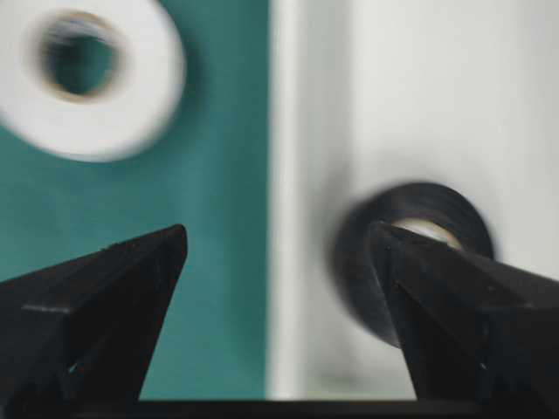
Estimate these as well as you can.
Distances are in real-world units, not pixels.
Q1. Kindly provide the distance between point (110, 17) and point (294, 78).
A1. About 8.0 cm, straight-line.

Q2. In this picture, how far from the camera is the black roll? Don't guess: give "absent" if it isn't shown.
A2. The depth is 23.7 cm.

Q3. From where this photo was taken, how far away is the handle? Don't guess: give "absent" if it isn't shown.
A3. absent

